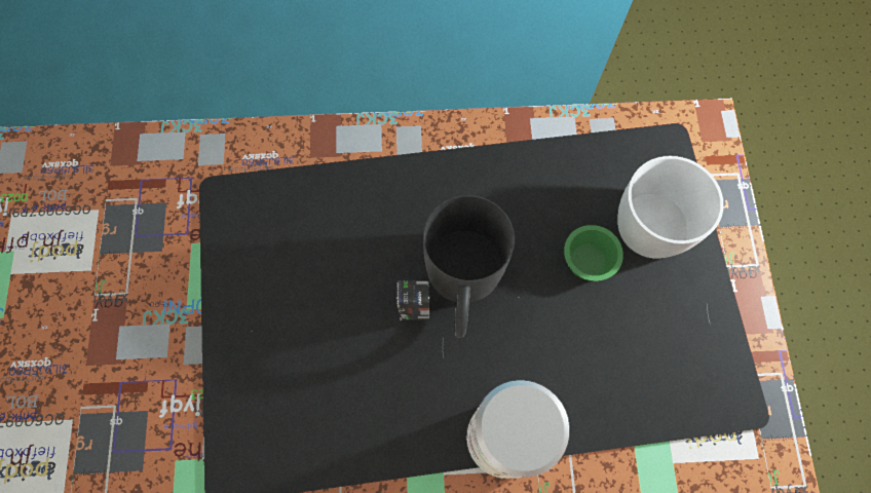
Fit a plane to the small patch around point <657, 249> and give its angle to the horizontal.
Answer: Around 86°.
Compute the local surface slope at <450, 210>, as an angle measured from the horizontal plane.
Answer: Around 89°.
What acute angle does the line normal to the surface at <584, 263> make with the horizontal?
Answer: Around 90°.
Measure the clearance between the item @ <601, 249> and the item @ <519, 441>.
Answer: Around 12 centimetres.
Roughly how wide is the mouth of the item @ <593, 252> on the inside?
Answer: Around 4 centimetres.
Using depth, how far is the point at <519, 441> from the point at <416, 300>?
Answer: Around 15 centimetres.
